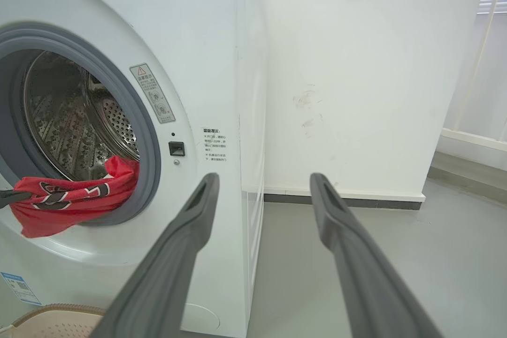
camera range to the small black latch socket at [175, 146] ... 35 centimeters.
est. length of the printed label at [215, 154] ... 5 centimeters.
Euclidean distance the printed label at [215, 154] to the sticker at [142, 73] ... 14 centimeters.
the printed label at [215, 154] grip opening ... 3 centimeters.
